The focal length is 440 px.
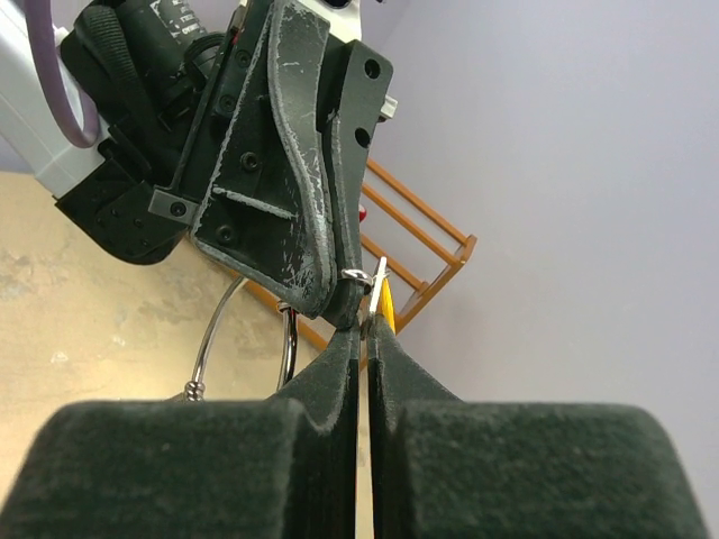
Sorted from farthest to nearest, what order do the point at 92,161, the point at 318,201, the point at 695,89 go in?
1. the point at 695,89
2. the point at 92,161
3. the point at 318,201

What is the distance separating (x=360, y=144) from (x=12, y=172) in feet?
2.39

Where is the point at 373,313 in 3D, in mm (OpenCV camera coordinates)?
(2, 11, 132)

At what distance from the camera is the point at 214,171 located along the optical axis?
162mm

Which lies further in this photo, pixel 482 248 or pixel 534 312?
pixel 482 248

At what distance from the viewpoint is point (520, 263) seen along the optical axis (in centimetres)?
71.5

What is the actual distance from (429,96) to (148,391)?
68.0cm

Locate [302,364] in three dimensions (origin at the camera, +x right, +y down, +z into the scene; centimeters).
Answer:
(-10.5, 14.6, 72.4)

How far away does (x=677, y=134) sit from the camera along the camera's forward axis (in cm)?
56.9

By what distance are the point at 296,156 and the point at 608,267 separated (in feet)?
2.01

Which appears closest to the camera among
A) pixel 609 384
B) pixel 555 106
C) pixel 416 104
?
pixel 609 384

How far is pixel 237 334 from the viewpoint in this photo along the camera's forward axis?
68.9 centimetres

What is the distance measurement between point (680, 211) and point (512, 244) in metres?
0.23

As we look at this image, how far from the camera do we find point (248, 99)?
0.16m

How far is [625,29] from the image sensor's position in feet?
1.99

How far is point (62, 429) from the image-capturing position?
1.32 inches

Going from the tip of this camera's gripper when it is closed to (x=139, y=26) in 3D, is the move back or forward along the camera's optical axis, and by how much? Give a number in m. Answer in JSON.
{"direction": "forward", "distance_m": 0.057}

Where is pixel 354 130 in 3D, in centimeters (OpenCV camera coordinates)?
(-0.5, -5.5, 16.6)

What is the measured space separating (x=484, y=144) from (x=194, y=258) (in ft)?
1.74

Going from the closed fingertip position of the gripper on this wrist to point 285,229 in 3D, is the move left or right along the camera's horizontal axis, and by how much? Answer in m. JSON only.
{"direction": "left", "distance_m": 0.025}

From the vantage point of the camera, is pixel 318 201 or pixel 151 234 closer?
pixel 318 201

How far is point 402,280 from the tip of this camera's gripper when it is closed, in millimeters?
640

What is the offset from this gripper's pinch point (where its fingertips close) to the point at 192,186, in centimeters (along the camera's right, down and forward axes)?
(-6.8, -5.1, 2.6)

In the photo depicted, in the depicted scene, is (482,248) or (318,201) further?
(482,248)

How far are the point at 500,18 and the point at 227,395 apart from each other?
0.73 meters

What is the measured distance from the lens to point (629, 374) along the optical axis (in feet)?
2.00

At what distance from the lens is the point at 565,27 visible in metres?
0.66
